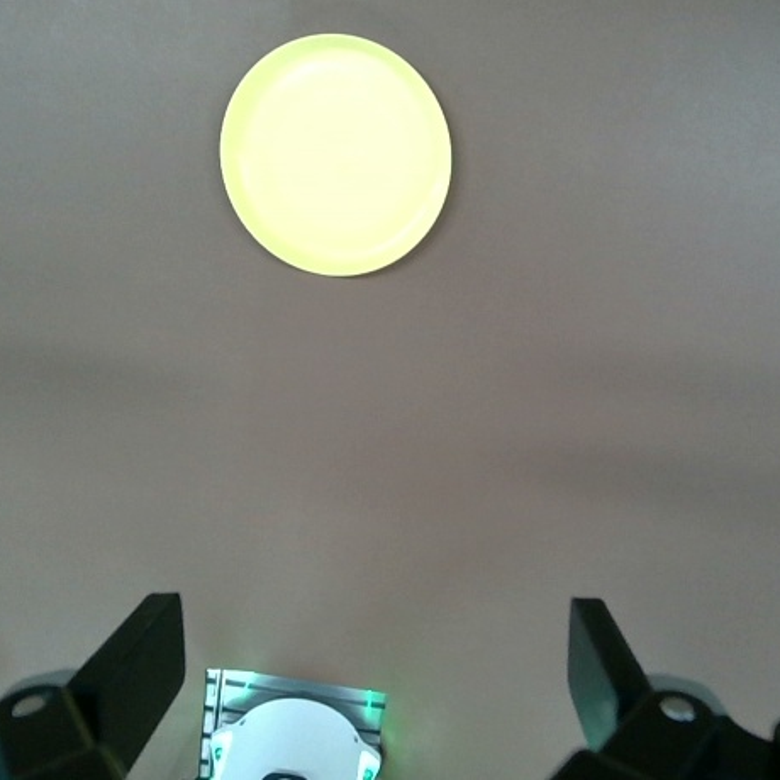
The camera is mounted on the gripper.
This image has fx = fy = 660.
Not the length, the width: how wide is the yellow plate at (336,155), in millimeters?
~187 millimeters
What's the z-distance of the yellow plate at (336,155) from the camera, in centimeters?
~53.6 centimeters
